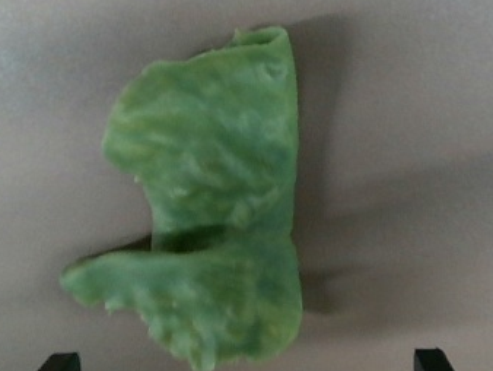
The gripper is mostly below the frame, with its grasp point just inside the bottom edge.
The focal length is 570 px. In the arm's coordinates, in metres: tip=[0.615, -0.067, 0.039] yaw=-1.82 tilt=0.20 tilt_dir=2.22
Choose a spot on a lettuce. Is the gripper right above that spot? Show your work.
Lettuce: at (203, 202)
Going straight down, the gripper lands at: (264, 304)
Offset right in the image ≈ -0.022 m
Offset up in the image ≈ 0.034 m
Image right, in the arm's axes = (cos(yaw), sin(yaw)) = (cos(-1.82), sin(-1.82)) = (-0.247, -0.969)
Image up, in the arm's axes = (-sin(yaw), cos(yaw)) = (0.969, -0.247)
Move = offset right × image right + offset up × image up = -0.022 × (-0.247, -0.969) + 0.034 × (0.969, -0.247) = (0.038, 0.013) m
New position = tip + move = (0.615, -0.067) + (0.038, 0.013) = (0.653, -0.054) m
Distance to move = √(0.038² + 0.013²) = 0.040 m
Lined up (within 0.02 m)? 0.040 ≥ 0.02, so no
